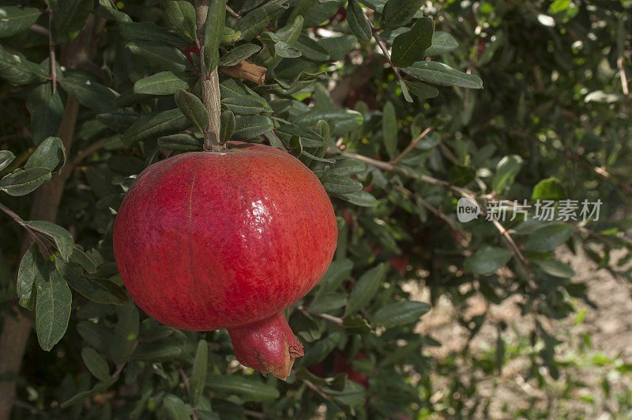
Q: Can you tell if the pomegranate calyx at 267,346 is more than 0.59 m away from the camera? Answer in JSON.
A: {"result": false}
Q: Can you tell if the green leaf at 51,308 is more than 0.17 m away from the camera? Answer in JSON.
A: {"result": true}
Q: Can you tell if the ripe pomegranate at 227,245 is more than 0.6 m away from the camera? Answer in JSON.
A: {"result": false}
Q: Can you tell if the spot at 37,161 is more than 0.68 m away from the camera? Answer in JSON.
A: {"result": false}
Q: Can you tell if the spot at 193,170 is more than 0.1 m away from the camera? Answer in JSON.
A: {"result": true}
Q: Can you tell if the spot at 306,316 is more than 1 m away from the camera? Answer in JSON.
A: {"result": false}
